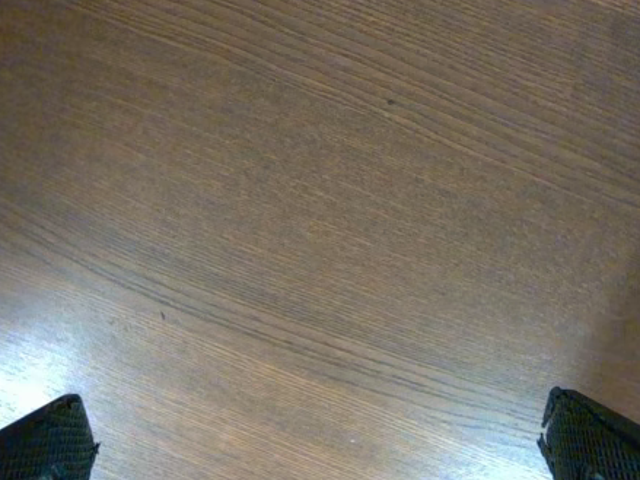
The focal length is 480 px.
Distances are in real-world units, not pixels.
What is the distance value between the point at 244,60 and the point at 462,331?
0.728 feet

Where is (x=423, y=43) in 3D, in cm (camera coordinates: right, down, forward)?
(6.2, -11.8, 28.5)

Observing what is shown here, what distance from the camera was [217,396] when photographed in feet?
1.08

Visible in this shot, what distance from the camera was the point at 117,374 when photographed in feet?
1.10

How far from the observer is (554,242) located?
294mm

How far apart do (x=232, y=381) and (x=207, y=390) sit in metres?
0.02

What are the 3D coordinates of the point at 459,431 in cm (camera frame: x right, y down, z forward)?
(9.5, 13.0, 31.7)

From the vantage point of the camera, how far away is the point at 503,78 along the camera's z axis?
28.3 centimetres

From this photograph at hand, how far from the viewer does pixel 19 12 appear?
30.6 cm

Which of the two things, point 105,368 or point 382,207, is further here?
point 105,368

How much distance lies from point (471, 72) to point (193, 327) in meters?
0.24

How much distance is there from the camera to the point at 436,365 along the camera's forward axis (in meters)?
0.31

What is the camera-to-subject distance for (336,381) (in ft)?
1.05

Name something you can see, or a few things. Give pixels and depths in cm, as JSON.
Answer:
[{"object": "counter", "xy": [292, 206], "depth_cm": 30.6}]

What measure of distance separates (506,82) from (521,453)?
9.54 inches

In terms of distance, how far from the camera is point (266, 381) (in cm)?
32.5

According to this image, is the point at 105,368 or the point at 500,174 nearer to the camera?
the point at 500,174
